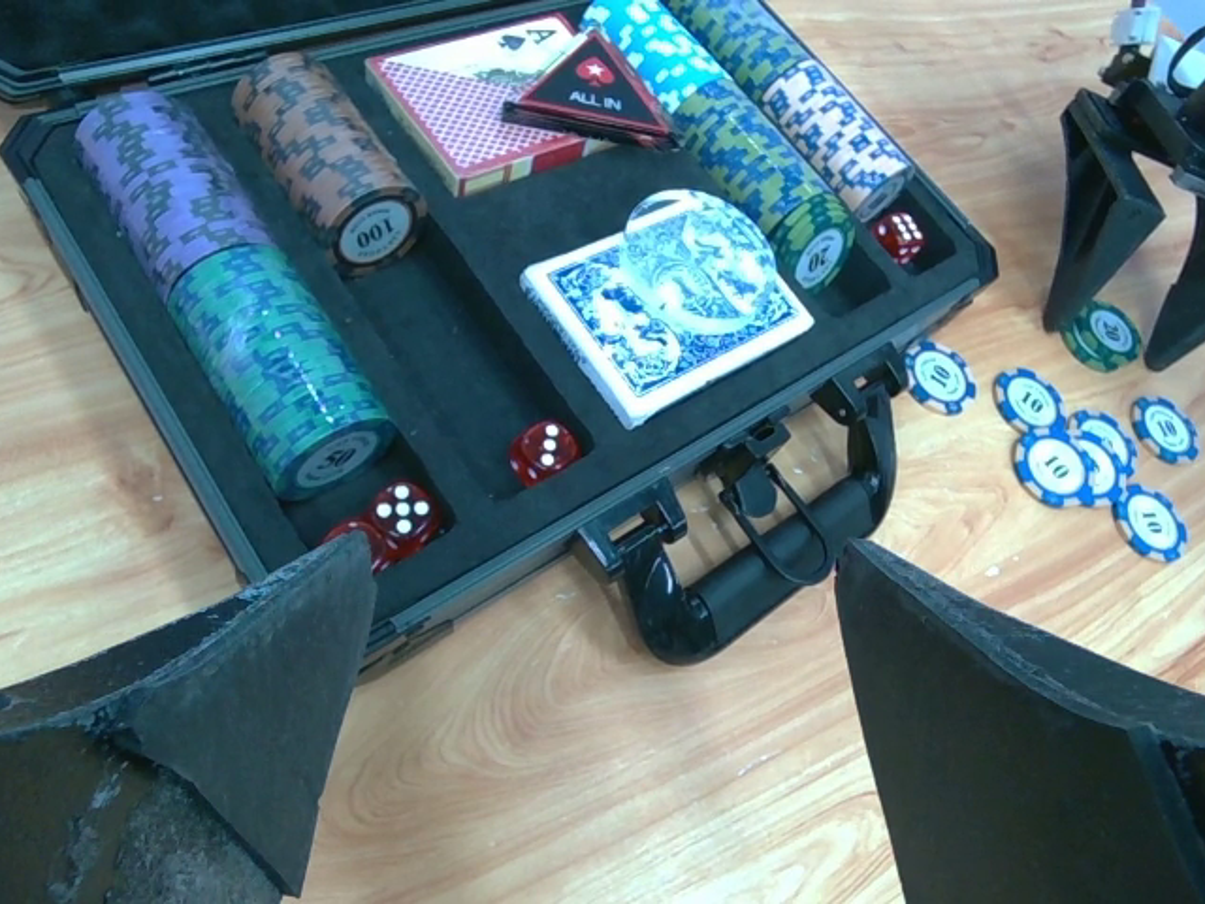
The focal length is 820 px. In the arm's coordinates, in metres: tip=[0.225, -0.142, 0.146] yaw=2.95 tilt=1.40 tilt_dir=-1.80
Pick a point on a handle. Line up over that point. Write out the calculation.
Handle: pixel (693, 620)
Going straight down, the gripper lands at: (500, 710)
Gap right in the image ≈ 0.061 m
Gap up in the image ≈ 0.029 m
Image right, in the arm's axes = (cos(yaw), sin(yaw)) = (cos(2.95), sin(2.95)) = (-0.982, 0.190)
Image up, in the arm's axes = (-sin(yaw), cos(yaw)) = (-0.190, -0.982)
Move = gap right * image right + gap up * image up = 0.061 * (-0.982, 0.190) + 0.029 * (-0.190, -0.982) = (-0.065, -0.017) m
Goal = tip + move = (0.225, -0.142) + (-0.065, -0.017) = (0.160, -0.159) m
Distance to move = sqrt((-0.065)^2 + (-0.017)^2) = 0.067 m
Lined up before the move (within 0.02 m)? 0.067 >= 0.02, so no
